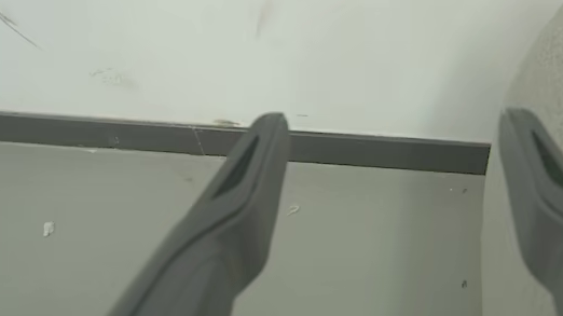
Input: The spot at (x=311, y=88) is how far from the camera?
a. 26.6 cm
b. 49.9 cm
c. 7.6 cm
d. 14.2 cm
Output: b
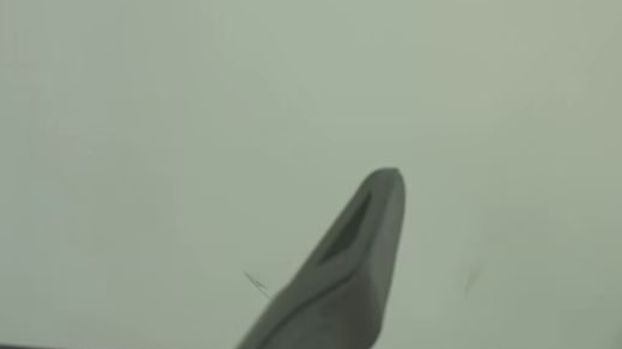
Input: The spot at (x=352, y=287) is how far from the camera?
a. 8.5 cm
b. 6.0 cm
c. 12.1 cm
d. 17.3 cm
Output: a
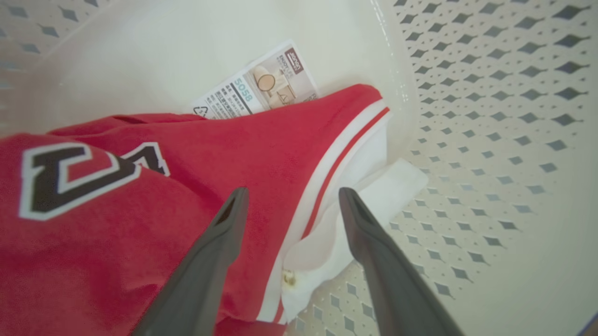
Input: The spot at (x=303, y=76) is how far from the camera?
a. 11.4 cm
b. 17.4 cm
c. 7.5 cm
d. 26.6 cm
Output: b
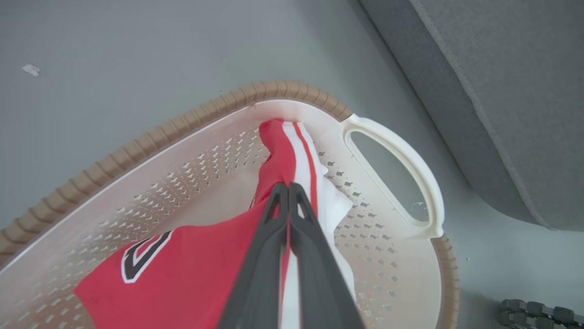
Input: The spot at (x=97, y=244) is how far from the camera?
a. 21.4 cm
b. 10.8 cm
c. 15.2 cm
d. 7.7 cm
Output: c
